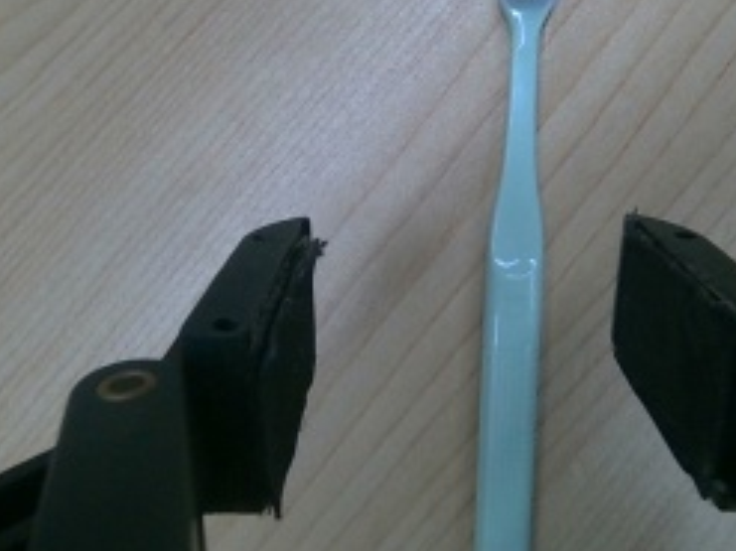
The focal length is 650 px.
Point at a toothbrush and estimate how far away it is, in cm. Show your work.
Position in the image: (514, 242)
Endpoints: (490, 228), (544, 230)
Apparent span = sqrt((544 - 490)^2 + (230 - 228)^2) = 54 px
Real span: about 1.2 cm
Depth = focal length * real span / apparent span = 650 * 1.2 / 54 = 14.4 cm
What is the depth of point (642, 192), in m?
0.15
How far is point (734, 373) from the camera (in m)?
0.07
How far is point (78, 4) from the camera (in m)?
0.15
